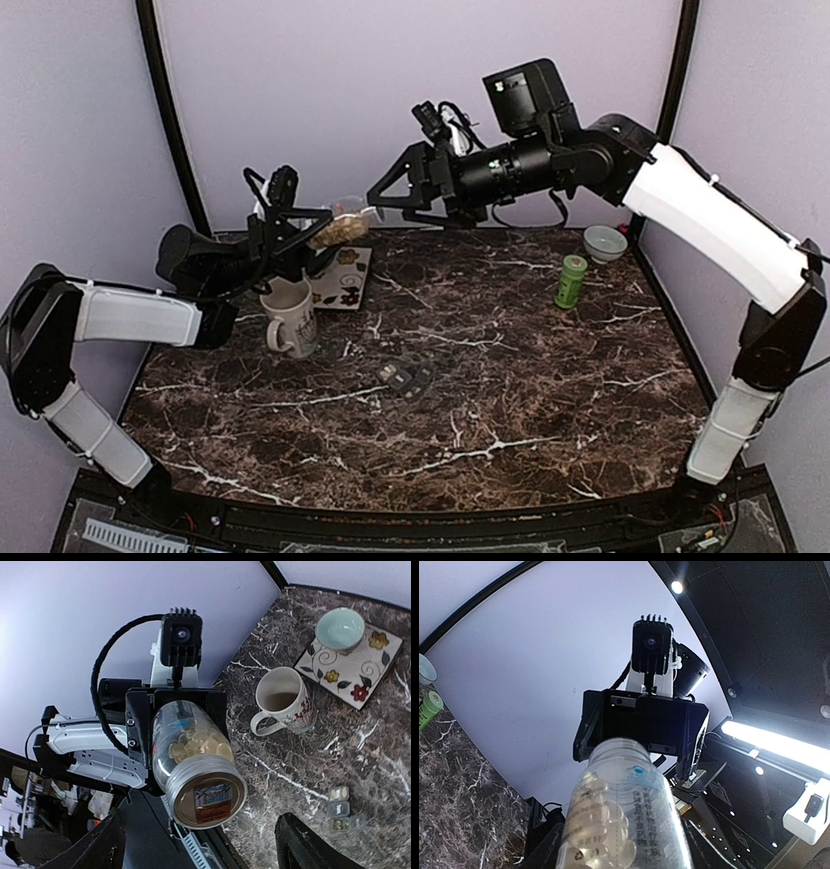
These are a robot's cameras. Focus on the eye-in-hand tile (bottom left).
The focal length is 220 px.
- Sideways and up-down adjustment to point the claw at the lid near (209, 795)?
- 4 millimetres right, 13 millimetres up
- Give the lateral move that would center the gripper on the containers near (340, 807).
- 249 millimetres right
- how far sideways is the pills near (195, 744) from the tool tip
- 2 millimetres left
